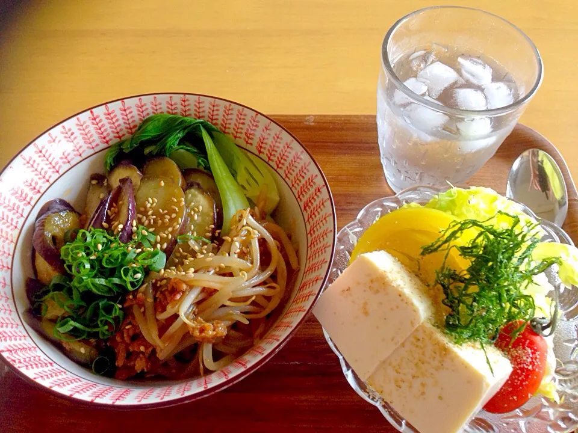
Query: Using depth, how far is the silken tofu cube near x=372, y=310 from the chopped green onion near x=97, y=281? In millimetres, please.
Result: Roughly 121 mm in a straight line.
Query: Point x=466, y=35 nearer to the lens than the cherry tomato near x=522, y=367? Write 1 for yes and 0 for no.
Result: 0
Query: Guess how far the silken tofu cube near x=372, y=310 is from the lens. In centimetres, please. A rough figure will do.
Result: About 27 cm.
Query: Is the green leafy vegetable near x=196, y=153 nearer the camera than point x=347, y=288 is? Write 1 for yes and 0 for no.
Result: 0
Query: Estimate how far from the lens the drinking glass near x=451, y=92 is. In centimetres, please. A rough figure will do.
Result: The drinking glass near x=451, y=92 sits about 34 cm away.
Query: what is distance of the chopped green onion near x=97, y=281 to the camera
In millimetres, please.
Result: Approximately 271 mm.
